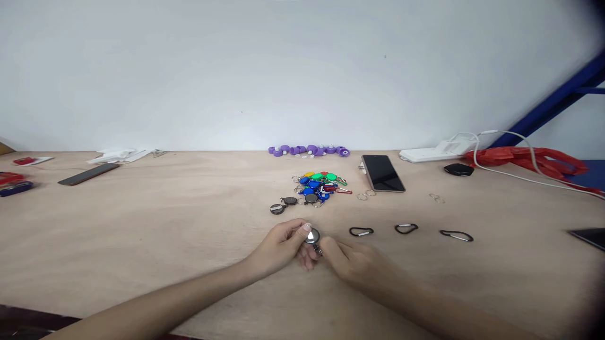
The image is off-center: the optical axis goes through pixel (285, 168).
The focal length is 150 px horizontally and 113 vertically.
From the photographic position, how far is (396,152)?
574mm

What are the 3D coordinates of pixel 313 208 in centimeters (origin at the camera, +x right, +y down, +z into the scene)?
(6.6, 12.8, 35.0)

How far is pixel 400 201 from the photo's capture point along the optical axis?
1.160 ft

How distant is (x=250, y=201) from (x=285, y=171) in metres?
0.173

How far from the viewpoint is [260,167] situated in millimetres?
529

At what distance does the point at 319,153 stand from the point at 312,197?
0.891 ft

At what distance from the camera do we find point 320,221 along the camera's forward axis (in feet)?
1.048

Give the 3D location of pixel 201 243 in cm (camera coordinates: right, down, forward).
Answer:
(-16.9, 19.8, 29.1)

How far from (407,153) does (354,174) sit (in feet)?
0.787

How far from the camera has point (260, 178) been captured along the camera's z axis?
46.4cm

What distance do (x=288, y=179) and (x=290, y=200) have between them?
0.344 feet

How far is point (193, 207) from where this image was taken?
1.230 feet

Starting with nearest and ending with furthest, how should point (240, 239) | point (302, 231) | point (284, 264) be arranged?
1. point (284, 264)
2. point (302, 231)
3. point (240, 239)

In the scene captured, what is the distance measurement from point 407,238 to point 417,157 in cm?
38.0

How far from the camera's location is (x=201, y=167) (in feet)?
1.794

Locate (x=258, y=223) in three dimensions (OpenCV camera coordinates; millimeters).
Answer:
(-61, 160, 324)

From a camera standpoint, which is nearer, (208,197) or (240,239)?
(240,239)

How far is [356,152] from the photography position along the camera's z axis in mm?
600

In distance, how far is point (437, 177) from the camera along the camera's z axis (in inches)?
16.85

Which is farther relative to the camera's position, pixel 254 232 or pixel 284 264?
pixel 254 232

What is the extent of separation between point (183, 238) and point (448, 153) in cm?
84.4

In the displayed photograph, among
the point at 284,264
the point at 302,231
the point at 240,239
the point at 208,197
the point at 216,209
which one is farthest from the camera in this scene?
the point at 208,197

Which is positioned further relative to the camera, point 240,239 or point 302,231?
point 240,239
